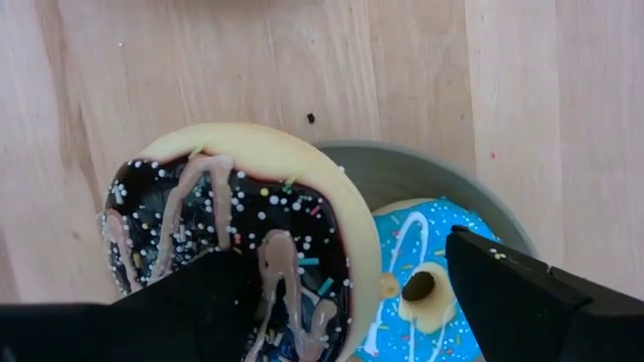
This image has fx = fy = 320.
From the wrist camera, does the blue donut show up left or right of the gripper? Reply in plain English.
Right!
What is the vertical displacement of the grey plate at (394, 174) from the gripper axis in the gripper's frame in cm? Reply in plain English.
The grey plate at (394, 174) is 0.7 cm up.
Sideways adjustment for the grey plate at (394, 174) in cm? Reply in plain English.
My estimate is 2.2 cm right.
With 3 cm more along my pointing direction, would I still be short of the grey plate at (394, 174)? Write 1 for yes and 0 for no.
1
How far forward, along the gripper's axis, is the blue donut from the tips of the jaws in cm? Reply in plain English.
1.9 cm in the pointing direction.
